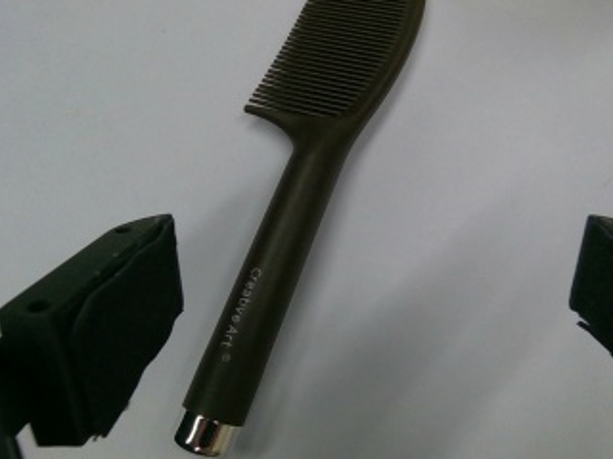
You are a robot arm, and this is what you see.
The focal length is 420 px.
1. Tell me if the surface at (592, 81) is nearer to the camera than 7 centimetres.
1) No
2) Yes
1)
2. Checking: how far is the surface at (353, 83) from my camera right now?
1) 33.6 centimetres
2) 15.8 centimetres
2)
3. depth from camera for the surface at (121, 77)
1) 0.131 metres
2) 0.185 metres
2)
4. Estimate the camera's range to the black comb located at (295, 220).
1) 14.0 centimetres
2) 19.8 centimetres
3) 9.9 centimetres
1)
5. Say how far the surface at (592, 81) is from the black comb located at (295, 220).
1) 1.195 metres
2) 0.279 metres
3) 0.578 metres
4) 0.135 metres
4)
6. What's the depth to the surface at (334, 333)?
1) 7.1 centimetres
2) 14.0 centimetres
2)
